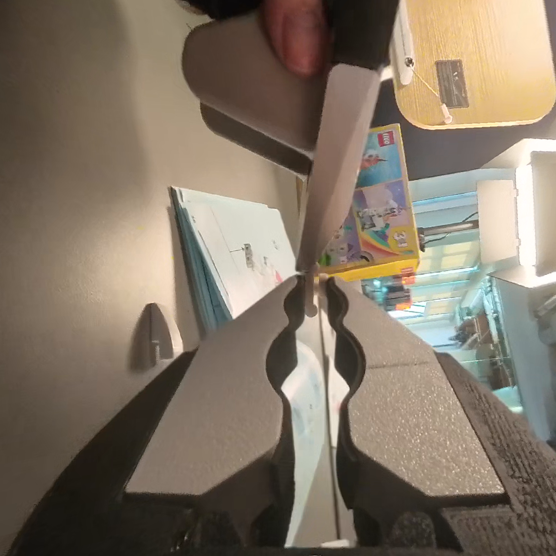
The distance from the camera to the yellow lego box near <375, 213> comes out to 47.6 centimetres.
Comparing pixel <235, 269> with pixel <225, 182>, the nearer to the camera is pixel <235, 269>.
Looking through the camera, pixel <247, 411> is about 7.9 centimetres away.
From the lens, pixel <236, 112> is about 12.8 centimetres away.
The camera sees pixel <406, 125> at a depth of 201.1 centimetres.
